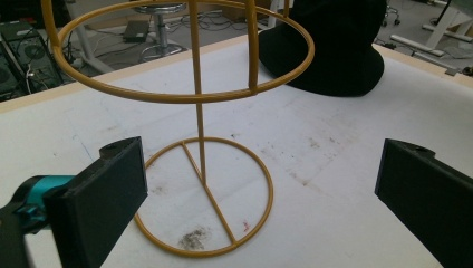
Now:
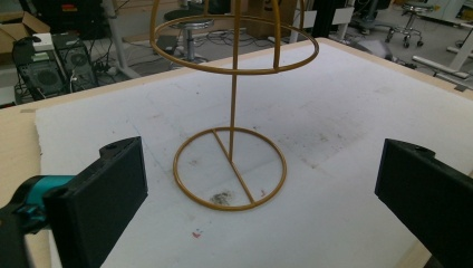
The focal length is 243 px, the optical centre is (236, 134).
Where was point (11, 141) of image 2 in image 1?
out of view
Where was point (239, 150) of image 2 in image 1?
[214, 168]
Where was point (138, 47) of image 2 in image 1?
[106, 35]
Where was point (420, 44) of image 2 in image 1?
[397, 22]
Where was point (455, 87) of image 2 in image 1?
[446, 71]
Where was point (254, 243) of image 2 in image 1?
out of view
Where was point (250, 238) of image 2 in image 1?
out of view
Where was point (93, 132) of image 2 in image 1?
[27, 156]
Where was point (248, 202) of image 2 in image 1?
[227, 242]
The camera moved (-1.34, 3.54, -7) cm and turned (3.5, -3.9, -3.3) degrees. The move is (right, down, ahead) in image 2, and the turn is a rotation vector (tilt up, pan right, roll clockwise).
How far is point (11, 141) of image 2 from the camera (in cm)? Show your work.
In image 1: out of view, so can't triangulate
Depth by eye ≈ 37.4 cm
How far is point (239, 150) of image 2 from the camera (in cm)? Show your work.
In image 1: (214, 168)
Lens distortion: small
Corrected for the turn = (214, 168) rotated by (-3.5, 3.9, 3.3) degrees = (228, 182)
Shift in y = 182 − 150 = 32 px
Pixels from centre = 182 − 134 = 48 px
Depth = (focal length × move down − pixels from centre × move ahead) ÷ shift = (243 × 3.54 − 48 × (-7)) ÷ 32 = (860.22 − (-336)) ÷ 32 = 1196.22 ÷ 32 = 37.4 cm
